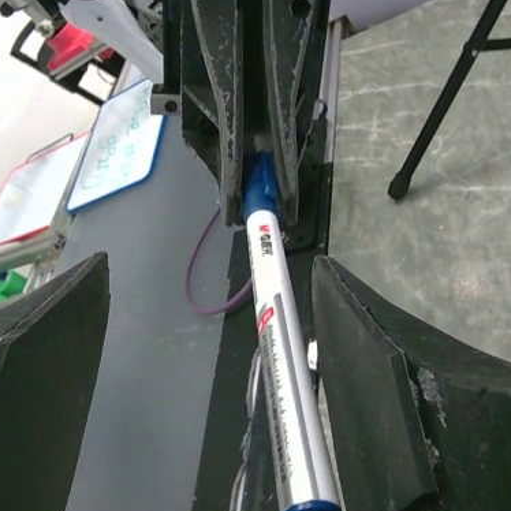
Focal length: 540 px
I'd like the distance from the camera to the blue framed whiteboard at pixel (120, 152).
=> 96.4 centimeters.
